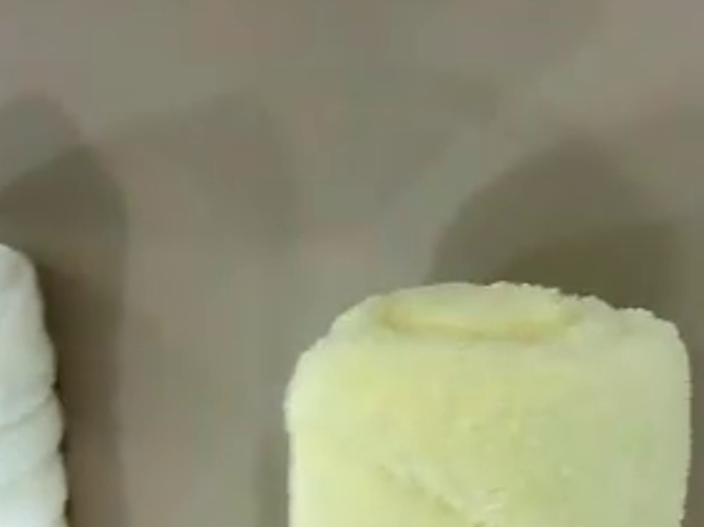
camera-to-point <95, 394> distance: 10.5 inches
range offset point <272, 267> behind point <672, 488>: 2.9 inches
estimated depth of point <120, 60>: 9.6 inches
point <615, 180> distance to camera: 7.6 inches
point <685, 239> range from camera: 7.4 inches
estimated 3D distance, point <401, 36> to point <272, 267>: 2.7 inches
